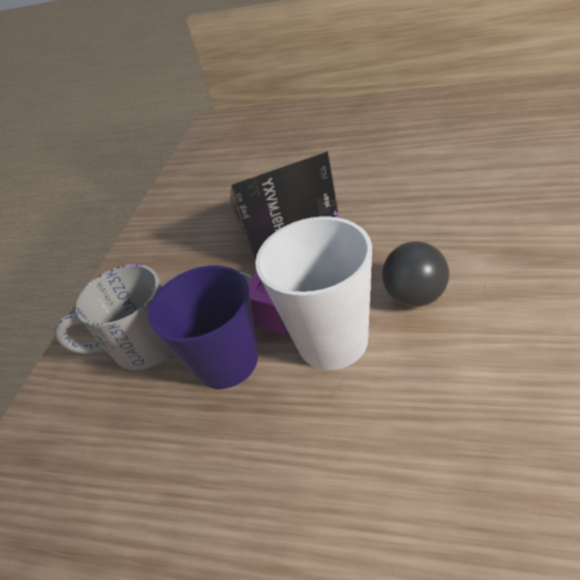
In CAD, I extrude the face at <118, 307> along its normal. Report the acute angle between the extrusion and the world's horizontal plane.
5°
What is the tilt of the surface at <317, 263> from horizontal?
83°
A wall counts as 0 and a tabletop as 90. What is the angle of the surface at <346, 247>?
7°
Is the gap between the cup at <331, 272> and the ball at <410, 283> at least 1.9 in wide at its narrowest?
nope
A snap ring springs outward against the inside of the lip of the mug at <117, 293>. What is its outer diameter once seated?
2.7 in
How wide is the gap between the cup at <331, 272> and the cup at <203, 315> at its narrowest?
0.6 in
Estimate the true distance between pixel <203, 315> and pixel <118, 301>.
3.8 in
